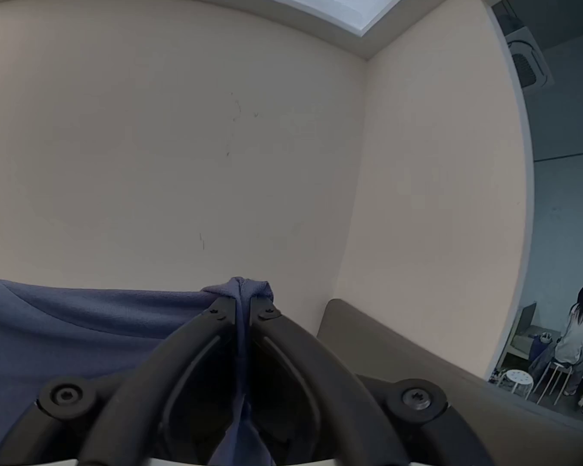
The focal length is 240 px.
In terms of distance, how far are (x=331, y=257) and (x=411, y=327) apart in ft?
1.76

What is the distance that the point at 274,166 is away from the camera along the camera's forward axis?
1.06 meters

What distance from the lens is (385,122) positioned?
3.518 feet

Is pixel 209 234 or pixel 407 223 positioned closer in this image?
pixel 407 223

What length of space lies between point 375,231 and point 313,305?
462 millimetres

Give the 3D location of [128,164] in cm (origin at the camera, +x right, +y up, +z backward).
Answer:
(-67.0, 26.9, -82.3)

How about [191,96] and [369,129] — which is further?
[369,129]

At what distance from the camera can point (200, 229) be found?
3.168 feet

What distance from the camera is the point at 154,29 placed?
76.3 centimetres

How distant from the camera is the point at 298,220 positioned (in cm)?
112.1

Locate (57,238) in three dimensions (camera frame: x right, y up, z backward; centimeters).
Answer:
(-99.8, -7.2, -72.9)

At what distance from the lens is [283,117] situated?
3.445 ft

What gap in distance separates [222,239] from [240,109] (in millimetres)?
585

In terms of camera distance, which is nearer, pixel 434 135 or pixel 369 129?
pixel 434 135

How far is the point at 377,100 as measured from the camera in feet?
3.73

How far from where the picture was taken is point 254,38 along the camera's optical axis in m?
0.95

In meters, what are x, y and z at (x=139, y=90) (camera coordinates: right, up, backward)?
(-0.652, 0.616, -0.794)

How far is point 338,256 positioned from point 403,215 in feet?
1.33

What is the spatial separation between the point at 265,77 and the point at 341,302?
44.33 inches

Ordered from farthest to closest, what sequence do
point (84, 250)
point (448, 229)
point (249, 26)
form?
point (249, 26)
point (84, 250)
point (448, 229)

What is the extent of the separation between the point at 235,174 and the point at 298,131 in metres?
0.37

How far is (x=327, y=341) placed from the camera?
1.10 m

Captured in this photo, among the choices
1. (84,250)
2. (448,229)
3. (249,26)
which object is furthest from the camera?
(249,26)
